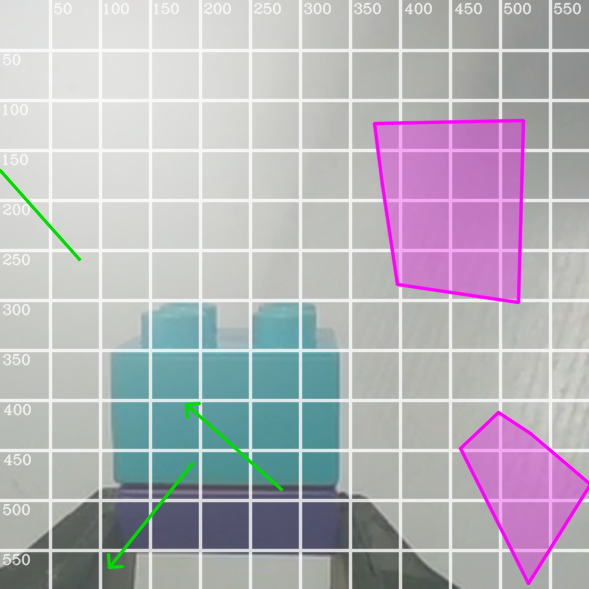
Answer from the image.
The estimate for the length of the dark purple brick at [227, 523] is 31 millimeters.
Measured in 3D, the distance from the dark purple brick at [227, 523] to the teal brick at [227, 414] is 16 millimeters.
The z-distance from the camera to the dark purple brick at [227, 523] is 127 millimeters.
